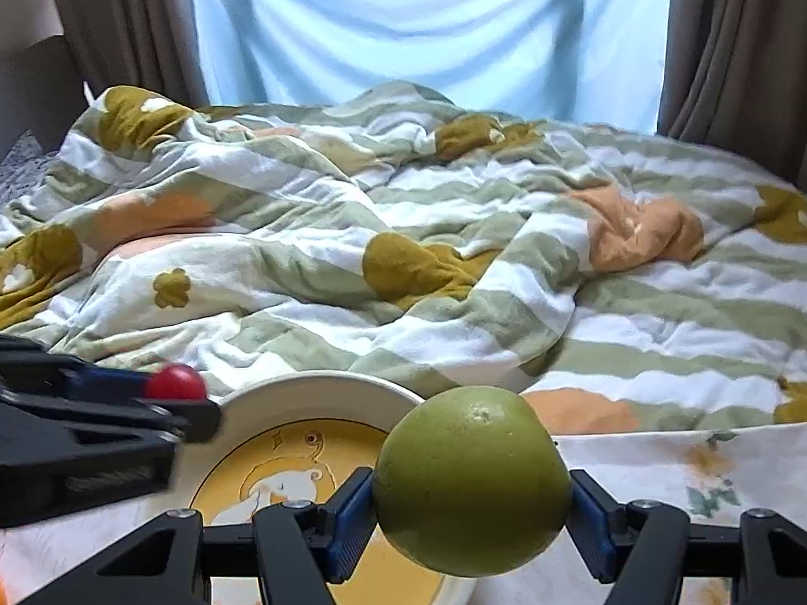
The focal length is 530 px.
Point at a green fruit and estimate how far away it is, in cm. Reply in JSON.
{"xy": [469, 476], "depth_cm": 11.3}
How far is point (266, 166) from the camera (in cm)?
81.5
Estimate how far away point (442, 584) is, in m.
0.25
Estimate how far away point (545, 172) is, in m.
0.87
